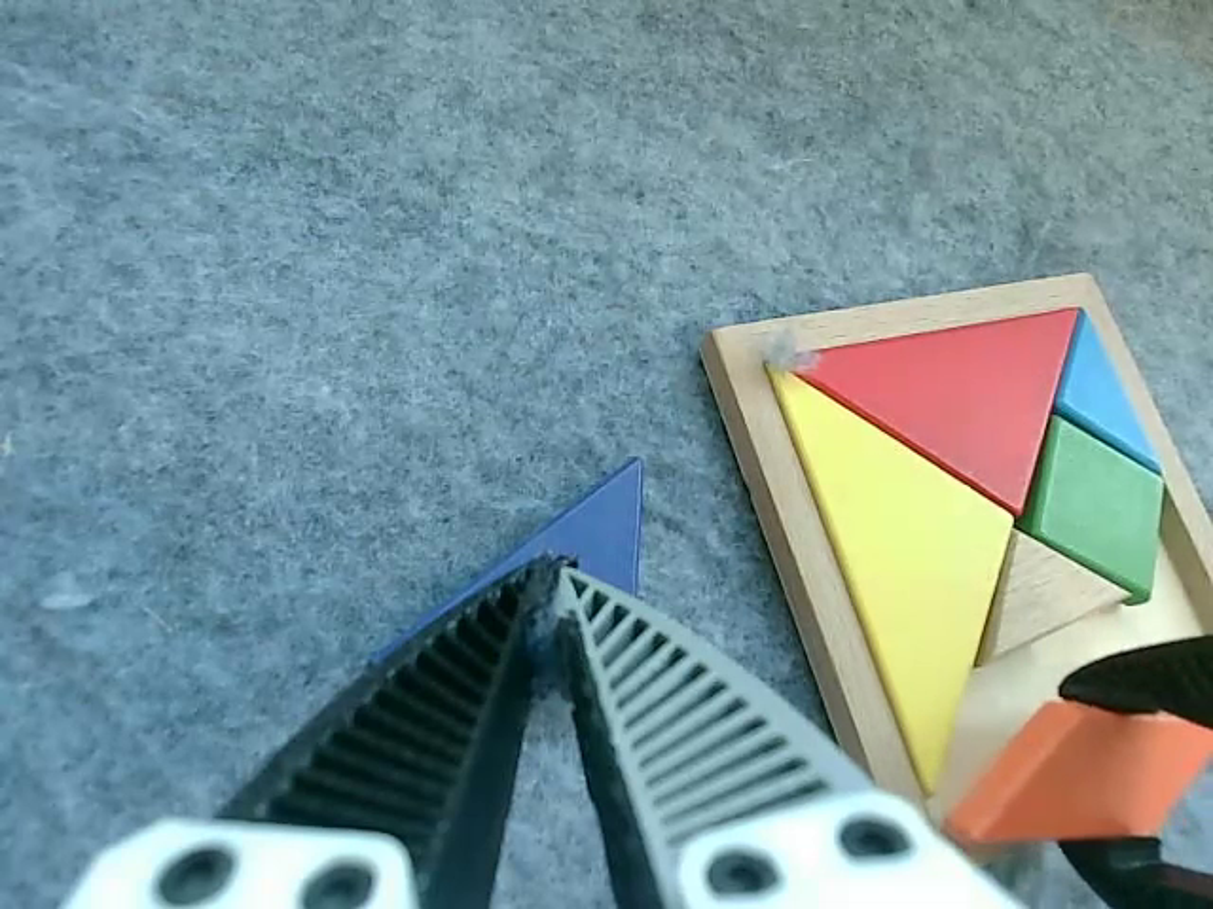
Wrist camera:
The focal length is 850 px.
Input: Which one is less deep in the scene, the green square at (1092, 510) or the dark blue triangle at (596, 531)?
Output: The dark blue triangle
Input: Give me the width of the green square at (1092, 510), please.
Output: Around 3.4 cm
